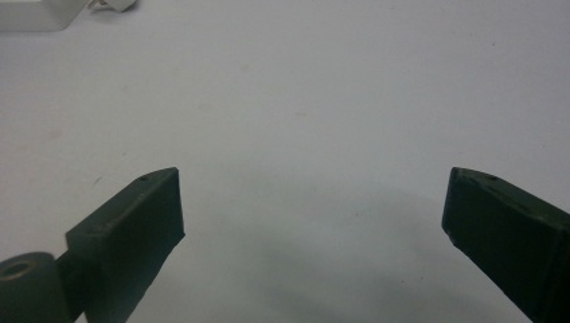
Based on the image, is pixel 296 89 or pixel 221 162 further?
pixel 296 89

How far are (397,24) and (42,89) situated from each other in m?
0.26

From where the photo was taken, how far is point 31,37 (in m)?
0.24

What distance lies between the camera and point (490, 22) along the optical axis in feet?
0.74

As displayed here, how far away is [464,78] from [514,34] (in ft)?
0.24

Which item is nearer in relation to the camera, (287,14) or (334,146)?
(334,146)

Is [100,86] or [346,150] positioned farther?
[100,86]

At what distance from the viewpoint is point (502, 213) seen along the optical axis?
70mm

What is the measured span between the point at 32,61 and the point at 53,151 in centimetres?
10.9

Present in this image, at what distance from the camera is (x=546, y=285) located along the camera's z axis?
0.06 m

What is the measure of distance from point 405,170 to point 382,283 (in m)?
0.06

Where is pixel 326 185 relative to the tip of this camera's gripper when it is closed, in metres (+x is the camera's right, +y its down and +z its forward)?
(0.011, 0.005, 0.031)

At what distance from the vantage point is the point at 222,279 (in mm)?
119

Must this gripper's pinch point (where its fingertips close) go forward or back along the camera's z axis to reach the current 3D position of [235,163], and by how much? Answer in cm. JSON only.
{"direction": "forward", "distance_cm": 4.1}

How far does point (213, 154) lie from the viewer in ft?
0.52

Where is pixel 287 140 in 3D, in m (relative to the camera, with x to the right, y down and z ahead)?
(0.001, -0.011, 0.161)

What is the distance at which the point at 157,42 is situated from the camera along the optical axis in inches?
8.96

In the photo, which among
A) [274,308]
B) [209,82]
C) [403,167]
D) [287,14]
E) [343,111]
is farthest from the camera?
[287,14]

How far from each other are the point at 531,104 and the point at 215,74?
0.644 feet

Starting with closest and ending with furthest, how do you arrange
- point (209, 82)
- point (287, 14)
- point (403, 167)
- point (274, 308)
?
point (274, 308) → point (403, 167) → point (209, 82) → point (287, 14)

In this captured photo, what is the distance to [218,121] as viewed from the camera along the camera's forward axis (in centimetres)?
17.2

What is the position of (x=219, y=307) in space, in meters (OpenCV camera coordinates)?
(-0.025, 0.056, 0.112)

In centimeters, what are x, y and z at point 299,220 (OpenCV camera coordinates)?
(0.7, 2.7, 13.3)

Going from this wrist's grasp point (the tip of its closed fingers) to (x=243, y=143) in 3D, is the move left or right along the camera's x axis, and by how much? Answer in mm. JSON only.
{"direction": "left", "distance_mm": 31}

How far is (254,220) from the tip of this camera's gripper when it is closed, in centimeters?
3.7

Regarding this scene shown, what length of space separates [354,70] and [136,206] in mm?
168

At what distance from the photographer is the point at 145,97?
18.8 centimetres
